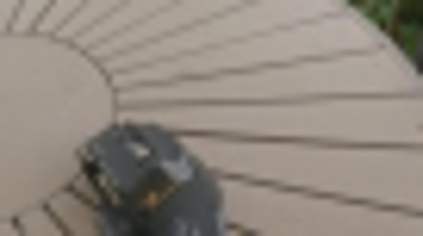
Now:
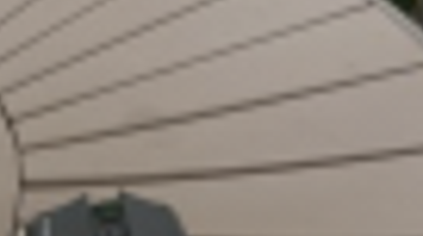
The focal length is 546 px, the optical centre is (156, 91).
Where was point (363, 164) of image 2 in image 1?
[321, 103]
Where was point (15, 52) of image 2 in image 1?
[108, 39]
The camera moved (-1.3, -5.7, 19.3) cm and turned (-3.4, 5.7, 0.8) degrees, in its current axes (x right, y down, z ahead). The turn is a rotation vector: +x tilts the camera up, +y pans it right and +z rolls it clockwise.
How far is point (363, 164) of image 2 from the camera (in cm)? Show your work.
Same point in image 1: (321, 103)
Lens distortion: too large to triangulate
Estimated depth ≈ 27.1 cm
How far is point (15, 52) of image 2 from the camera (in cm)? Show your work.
Same point in image 1: (108, 39)
Lens distortion: small
With the camera's turn undone = (108, 39) rotated by (3.4, -5.7, -0.8) degrees = (51, 6)
Shift in y = 6 - 52 = -46 px
Pixels from centre = 6 - 91 = -85 px
Depth = (focal length · move down - pixels from centre · move ahead) / shift = (546 · (-5.7) - (-85) · 19.3) / (-46) = (-3112.2 - (-1640.5)) / (-46) = -1471.7 / (-46) = 32.0 cm
